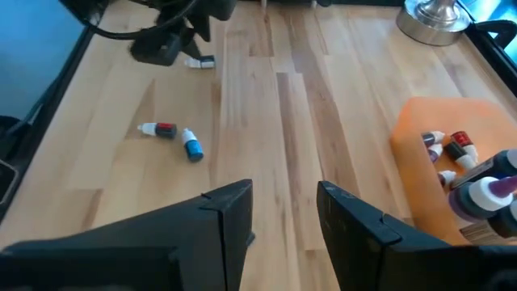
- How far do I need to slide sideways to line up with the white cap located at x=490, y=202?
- 18.8 centimetres right, approximately.
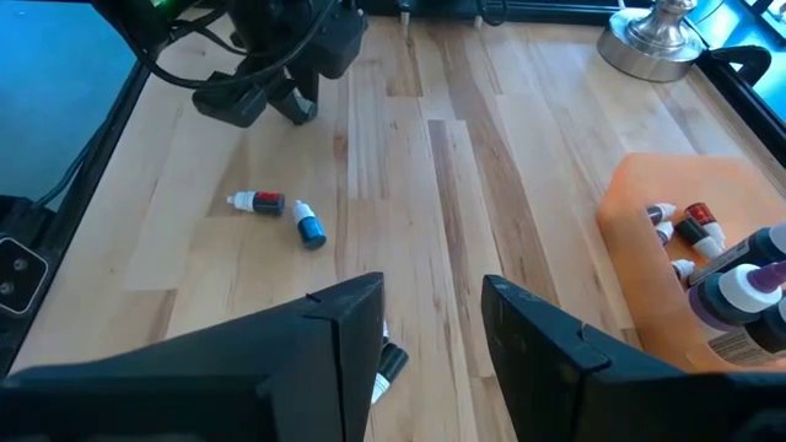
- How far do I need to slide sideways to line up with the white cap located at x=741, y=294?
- 19.9 centimetres right, approximately.
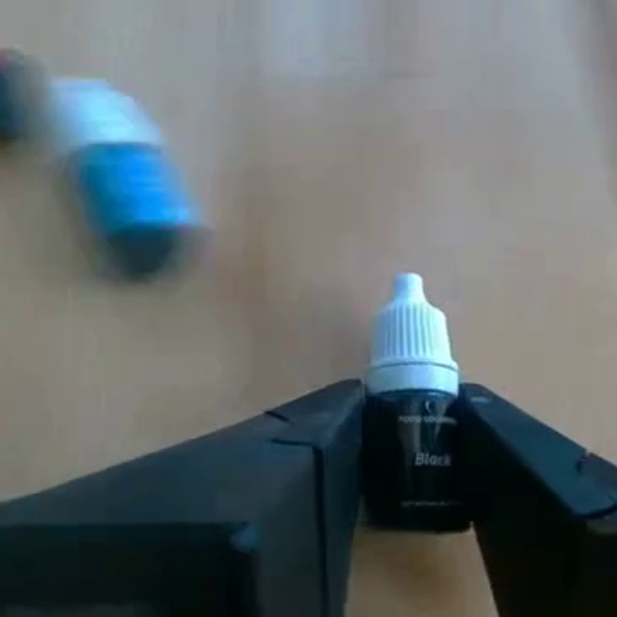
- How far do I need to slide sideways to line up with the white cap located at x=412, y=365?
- 0.2 centimetres left, approximately.
